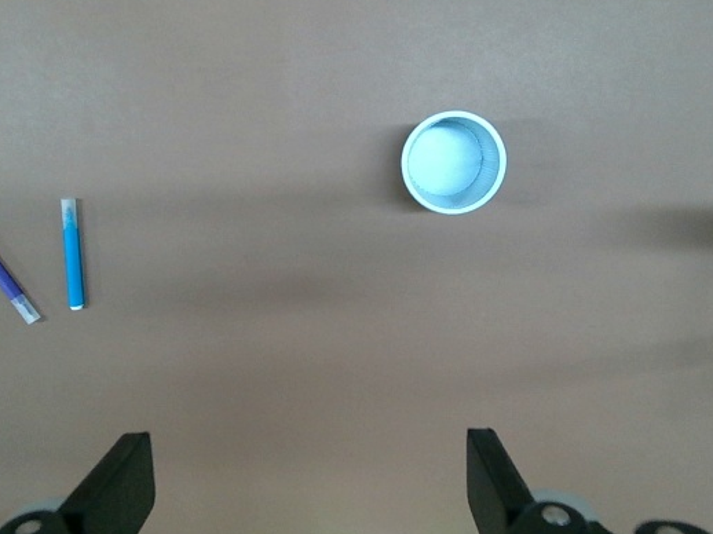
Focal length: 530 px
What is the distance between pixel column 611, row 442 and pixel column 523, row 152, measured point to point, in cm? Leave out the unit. 35.4
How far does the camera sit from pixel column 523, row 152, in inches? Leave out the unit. 21.5
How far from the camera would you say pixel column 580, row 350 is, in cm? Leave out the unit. 59.9
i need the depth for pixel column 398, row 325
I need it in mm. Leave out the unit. 606
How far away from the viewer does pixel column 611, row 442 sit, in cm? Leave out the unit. 62.7
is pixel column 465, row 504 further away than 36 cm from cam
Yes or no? Yes.
